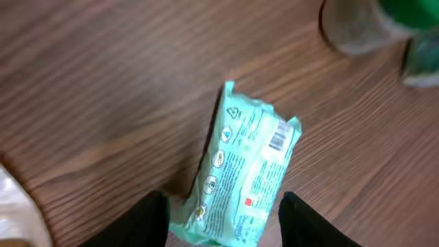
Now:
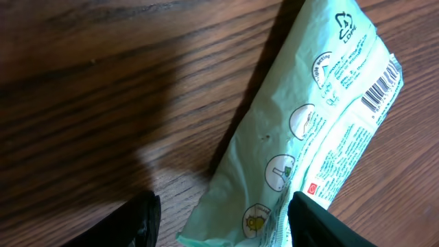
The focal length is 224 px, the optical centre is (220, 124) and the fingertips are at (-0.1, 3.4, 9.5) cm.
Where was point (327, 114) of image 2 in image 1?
[245, 156]
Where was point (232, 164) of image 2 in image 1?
[196, 188]
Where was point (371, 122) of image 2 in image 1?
[280, 158]
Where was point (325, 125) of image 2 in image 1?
[245, 162]
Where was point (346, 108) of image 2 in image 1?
[257, 152]
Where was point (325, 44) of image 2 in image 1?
[224, 123]
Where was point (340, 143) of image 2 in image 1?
[260, 172]
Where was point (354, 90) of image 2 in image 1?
[259, 141]
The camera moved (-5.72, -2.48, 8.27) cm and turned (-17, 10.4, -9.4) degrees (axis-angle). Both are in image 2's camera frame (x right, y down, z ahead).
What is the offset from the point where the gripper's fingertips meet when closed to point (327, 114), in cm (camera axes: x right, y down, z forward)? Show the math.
Match in image 1: (245, 156)
Lens distortion: small
Without the rotation = (245, 156) rotated by (17, -10.4, 9.4) degrees = (204, 89)
Disparity in x = 204 - 327 = -123 px
Pixels from centre = 204 - 220 = -16 px
Depth = (focal length * move right - pixels from centre * move ahead) / disparity = (224 * (-5.72) - (-16) * 8.27) / (-123) = (-1281.28 - (-132.32)) / (-123) = -1148.96 / (-123) = 9.3 cm
Right of the camera = (x - centre x) * depth / focal length = (327 - 220) * 9.3 / 224 = 4.4 cm
Down from the camera = (y - centre y) * depth / focal length = (114 - 124) * 9.3 / 224 = -0.4 cm
Offset = (right, down, depth) - fingertips = (4.4, -0.4, 9.3) - (-0.1, 3.4, 9.5) = (4.5, -3.8, -0.2) cm
Between the fingers? no
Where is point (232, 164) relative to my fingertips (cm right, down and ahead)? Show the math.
Match in image 1: (196, 188)
Lens distortion: small
Without the rotation = (196, 188) rotated by (17, -10.4, 9.4) degrees = (150, 113)
Disparity in x = 150 - 232 = -82 px
Pixels from centre = 150 - 220 = -70 px
Depth = (focal length * move right - pixels from centre * move ahead) / disparity = (224 * (-5.72) - (-70) * 8.27) / (-82) = (-1281.28 - (-578.9)) / (-82) = -702.38 / (-82) = 8.6 cm
Right of the camera = (x - centre x) * depth / focal length = (232 - 220) * 8.6 / 224 = 0.5 cm
Down from the camera = (y - centre y) * depth / focal length = (164 - 124) * 8.6 / 224 = 1.5 cm
Offset = (right, down, depth) - fingertips = (0.5, 1.5, 8.6) - (-0.1, 3.4, 9.5) = (0.6, -1.9, -0.9) cm
Between the fingers? no
